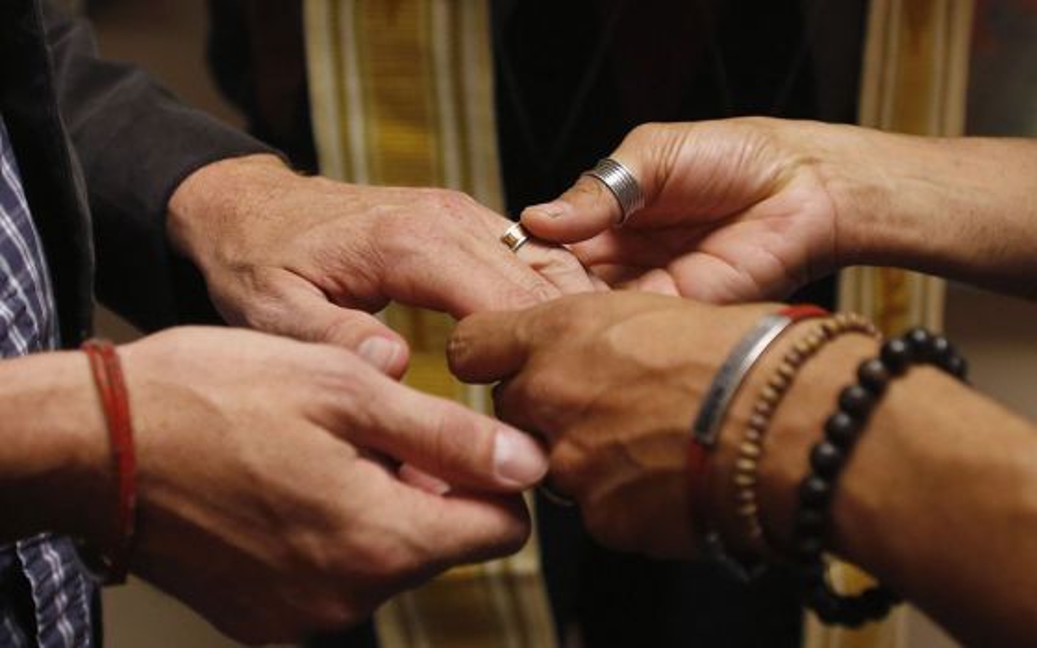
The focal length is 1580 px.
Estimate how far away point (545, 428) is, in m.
0.421
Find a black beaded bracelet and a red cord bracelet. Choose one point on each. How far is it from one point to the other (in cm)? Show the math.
Black beaded bracelet: pixel (834, 465), depth ≈ 35.8 cm
Red cord bracelet: pixel (119, 450), depth ≈ 36.7 cm
Offset across the image ≈ 16.4 cm
Depth offset = 36.7 - 35.8 = 0.9 cm
Distance = √(offset across the image² + depth offset²) = √(16.4² + 0.9²) = 16.4 cm
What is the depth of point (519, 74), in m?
0.669
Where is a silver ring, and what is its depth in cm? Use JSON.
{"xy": [619, 187], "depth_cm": 50.2}
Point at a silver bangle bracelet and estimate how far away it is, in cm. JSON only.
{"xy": [719, 411], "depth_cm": 37.3}
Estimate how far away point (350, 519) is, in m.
0.385
